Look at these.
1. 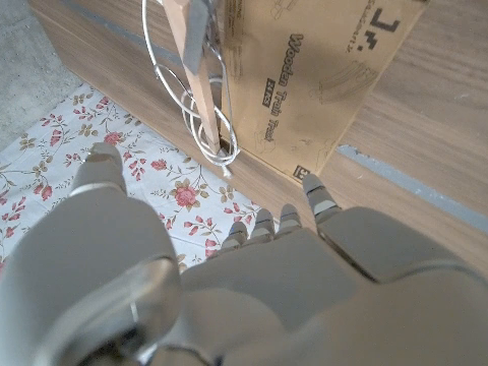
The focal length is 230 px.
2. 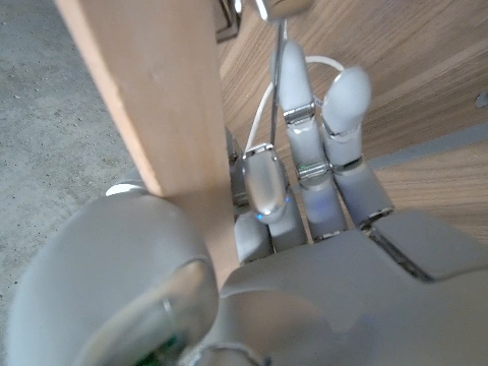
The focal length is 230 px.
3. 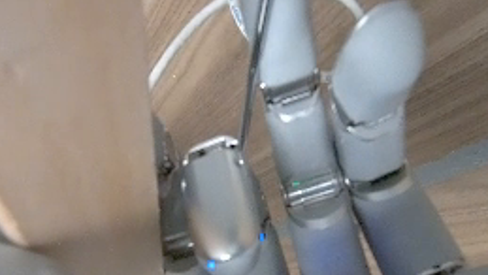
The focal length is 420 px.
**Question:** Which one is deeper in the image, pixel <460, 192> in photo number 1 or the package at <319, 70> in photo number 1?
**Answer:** Pixel <460, 192> in photo number 1.

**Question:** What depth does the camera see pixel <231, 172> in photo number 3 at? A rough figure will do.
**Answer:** 95 millimeters.

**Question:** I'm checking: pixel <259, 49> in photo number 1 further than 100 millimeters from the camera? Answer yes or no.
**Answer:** Yes.

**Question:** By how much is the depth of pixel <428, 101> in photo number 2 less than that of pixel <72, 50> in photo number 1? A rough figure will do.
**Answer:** 367 millimeters.

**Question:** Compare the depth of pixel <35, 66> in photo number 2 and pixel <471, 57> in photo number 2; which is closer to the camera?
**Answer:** Pixel <471, 57> in photo number 2.

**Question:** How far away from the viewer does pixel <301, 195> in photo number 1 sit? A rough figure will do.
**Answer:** 442 millimeters.

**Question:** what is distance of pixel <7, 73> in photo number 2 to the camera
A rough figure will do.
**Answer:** 575 millimeters.

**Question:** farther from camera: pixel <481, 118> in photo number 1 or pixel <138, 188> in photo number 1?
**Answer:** Pixel <138, 188> in photo number 1.

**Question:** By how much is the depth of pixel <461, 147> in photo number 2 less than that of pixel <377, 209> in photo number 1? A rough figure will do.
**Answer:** 115 millimeters.

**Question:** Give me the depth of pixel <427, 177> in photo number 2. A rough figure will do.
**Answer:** 292 millimeters.

